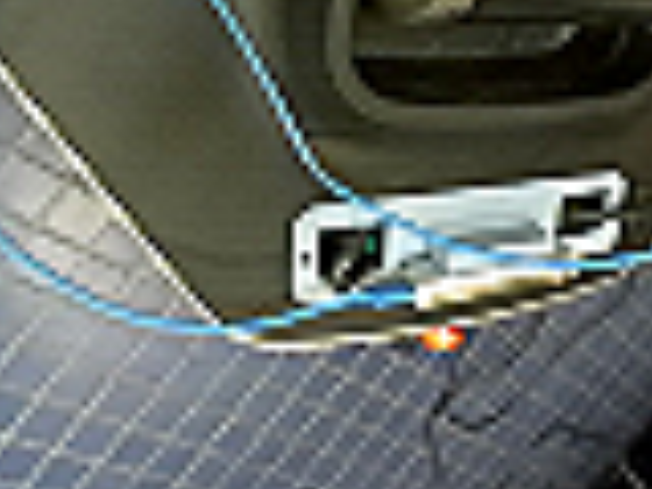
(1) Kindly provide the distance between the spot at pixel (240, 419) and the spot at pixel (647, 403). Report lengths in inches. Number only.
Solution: 28.4
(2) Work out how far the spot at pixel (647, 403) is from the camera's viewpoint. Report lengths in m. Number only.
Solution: 1.170
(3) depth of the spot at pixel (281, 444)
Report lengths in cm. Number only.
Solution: 87.5
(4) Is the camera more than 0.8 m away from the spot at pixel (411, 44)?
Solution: no
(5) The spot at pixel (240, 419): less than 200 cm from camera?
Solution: yes
